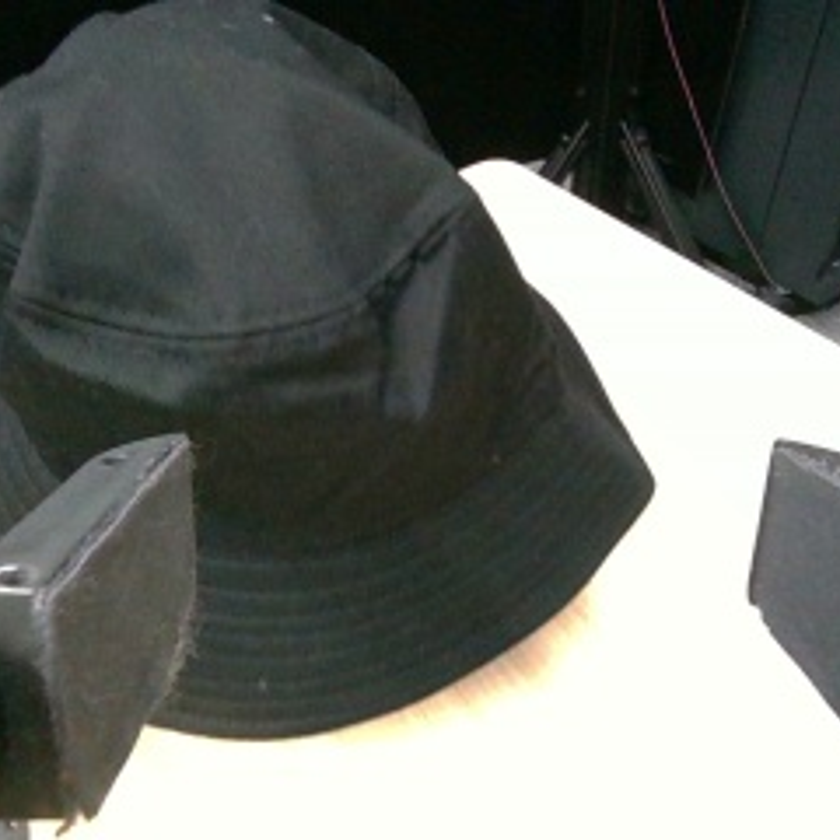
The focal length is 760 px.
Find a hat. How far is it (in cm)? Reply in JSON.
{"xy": [243, 281], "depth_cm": 19.1}
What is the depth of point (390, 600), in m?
0.259
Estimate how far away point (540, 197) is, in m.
0.600
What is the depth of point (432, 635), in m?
0.266
